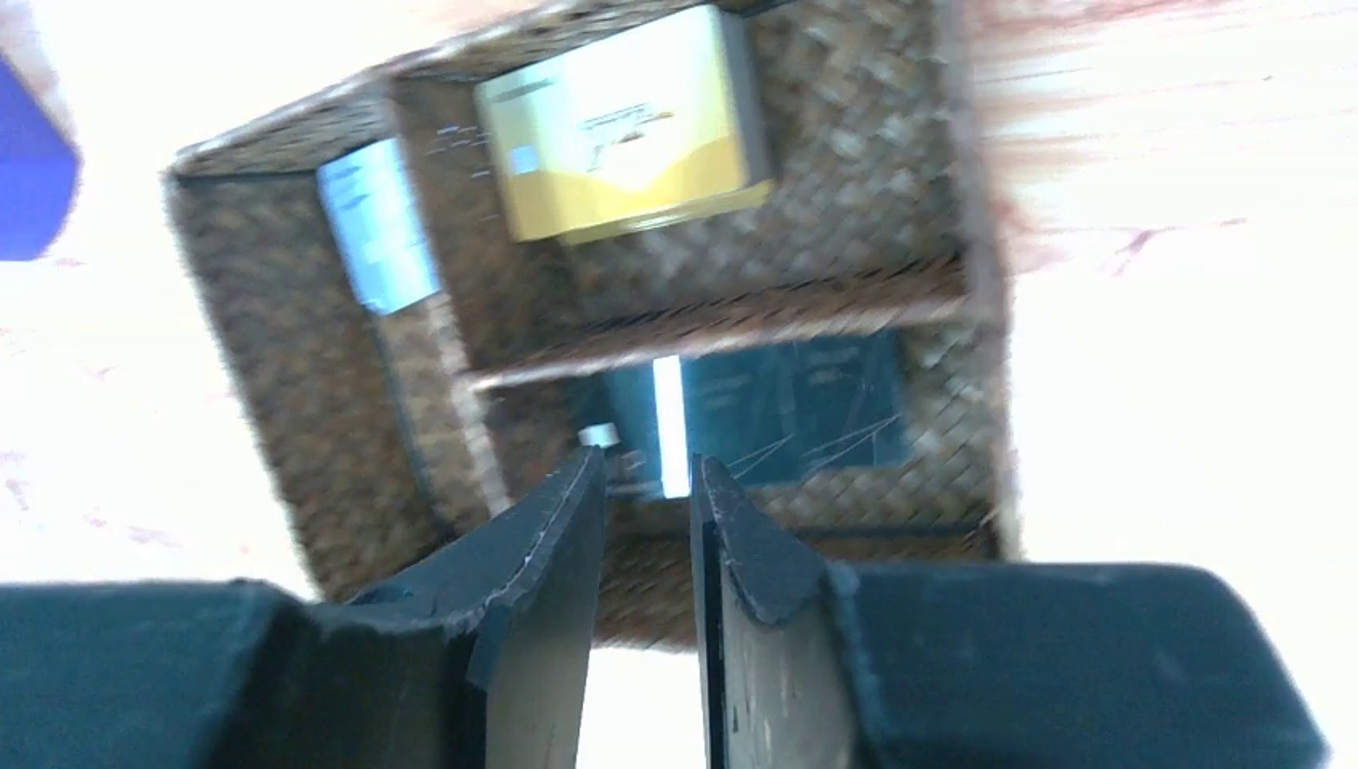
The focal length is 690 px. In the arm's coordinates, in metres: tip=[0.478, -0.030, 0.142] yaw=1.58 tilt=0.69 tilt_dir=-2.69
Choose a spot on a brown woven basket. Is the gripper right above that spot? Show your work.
Brown woven basket: at (407, 401)
Spot straight below the gripper: (747, 367)
Error right in the image ≈ -0.173 m
Error up in the image ≈ -0.037 m
Image right, in the arm's axes = (cos(yaw), sin(yaw)) = (cos(1.58), sin(1.58)) = (-0.009, 1.000)
Image up, in the arm's axes = (-sin(yaw), cos(yaw)) = (-1.000, -0.009)
Move = error right * image right + error up * image up = -0.173 * (-0.009, 1.000) + (-0.037) * (-1.000, -0.009) = (0.039, -0.173) m
New position = tip + move = (0.478, -0.030) + (0.039, -0.173) = (0.517, -0.203) m
Distance to move = sqrt(0.039^2 + (-0.173)^2) = 0.177 m
Lined up (within 0.02 m)? 0.177 >= 0.02, so no
